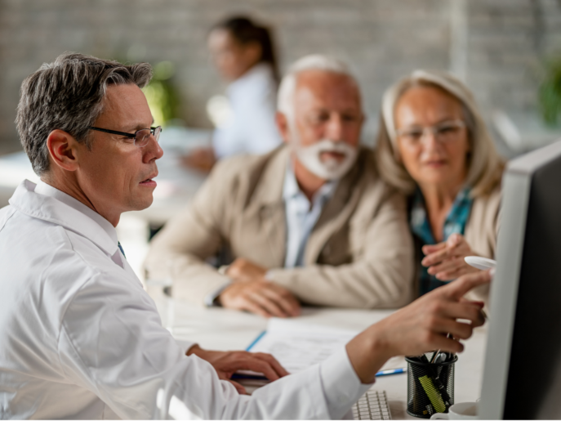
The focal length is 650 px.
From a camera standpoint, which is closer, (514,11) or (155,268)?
(155,268)

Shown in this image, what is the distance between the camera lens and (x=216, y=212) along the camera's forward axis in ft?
6.84

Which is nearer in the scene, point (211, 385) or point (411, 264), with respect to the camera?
point (211, 385)

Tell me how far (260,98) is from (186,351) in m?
2.69

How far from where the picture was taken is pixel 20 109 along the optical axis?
105 cm

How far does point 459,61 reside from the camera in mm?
4409

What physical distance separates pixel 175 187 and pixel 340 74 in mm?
1373

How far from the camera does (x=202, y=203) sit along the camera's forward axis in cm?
211

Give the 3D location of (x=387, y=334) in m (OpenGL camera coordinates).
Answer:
(0.14, -0.16, -0.86)

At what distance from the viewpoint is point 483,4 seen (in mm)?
3801

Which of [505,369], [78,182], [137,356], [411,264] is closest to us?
[505,369]

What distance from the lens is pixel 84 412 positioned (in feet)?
3.23

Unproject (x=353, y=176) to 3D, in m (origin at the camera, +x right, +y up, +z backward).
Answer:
(0.23, 0.11, -2.05)

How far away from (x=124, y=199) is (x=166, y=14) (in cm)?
478

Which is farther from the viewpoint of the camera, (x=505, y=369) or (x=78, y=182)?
(x=78, y=182)

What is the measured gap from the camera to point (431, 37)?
521 cm

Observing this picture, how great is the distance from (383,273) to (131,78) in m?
0.97

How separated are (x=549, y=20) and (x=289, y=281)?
278 centimetres

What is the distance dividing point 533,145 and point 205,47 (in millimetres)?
3040

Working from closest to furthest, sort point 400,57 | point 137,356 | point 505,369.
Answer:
point 505,369 < point 137,356 < point 400,57

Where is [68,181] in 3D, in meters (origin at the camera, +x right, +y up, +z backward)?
(-0.34, 0.05, -1.04)

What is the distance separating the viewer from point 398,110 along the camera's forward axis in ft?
6.28

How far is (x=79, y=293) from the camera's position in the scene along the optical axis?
854 mm
